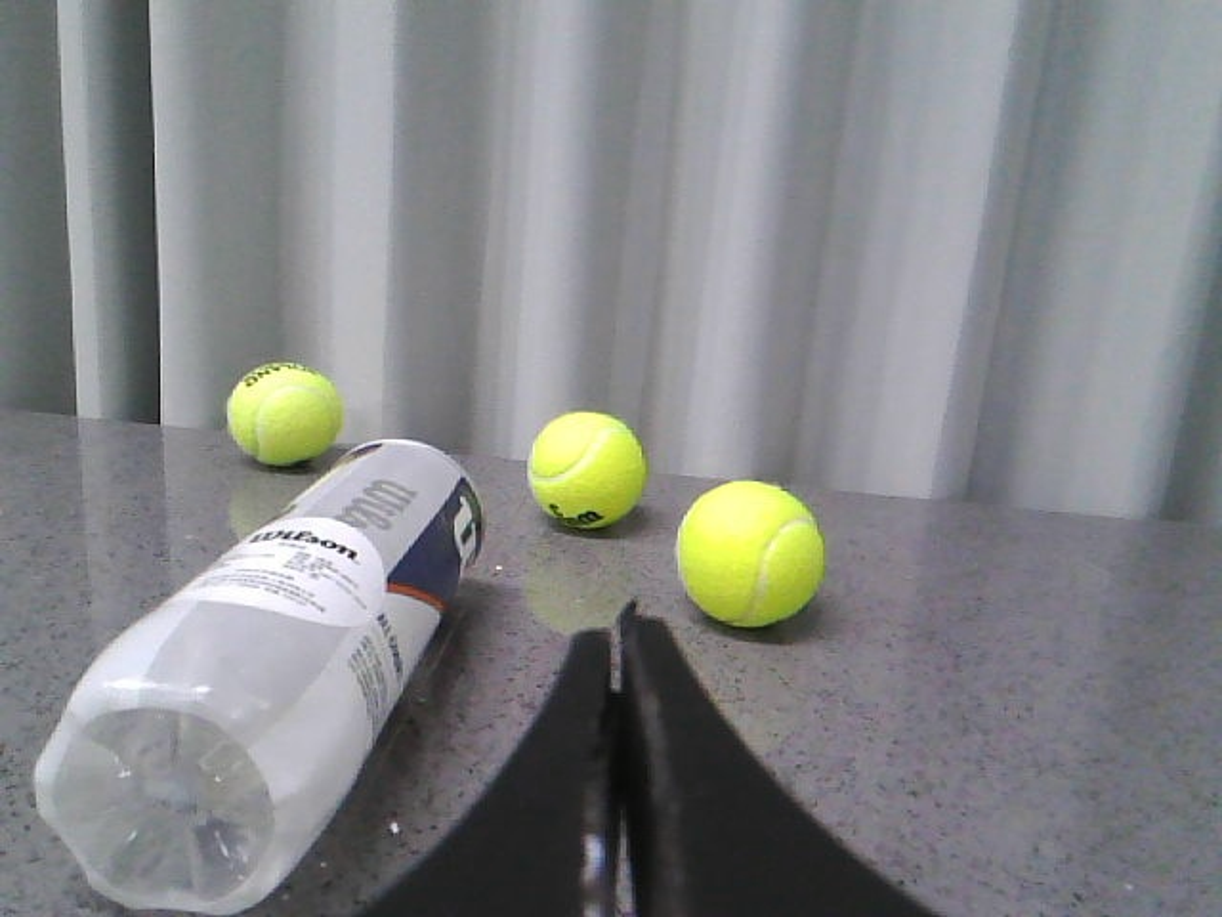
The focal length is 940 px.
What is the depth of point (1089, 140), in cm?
62.7
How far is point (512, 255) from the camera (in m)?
0.663
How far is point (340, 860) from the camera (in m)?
0.266
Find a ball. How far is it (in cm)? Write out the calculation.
Location: (749, 545)
Edges: (726, 483), (772, 621)
Apparent span = √((772 - 726)² + (621 - 483)²) = 145 px
Physical span ≈ 6.4 cm
Depth = focal length · physical span / apparent span = 940 · 6.4 / 145 = 41.5 cm
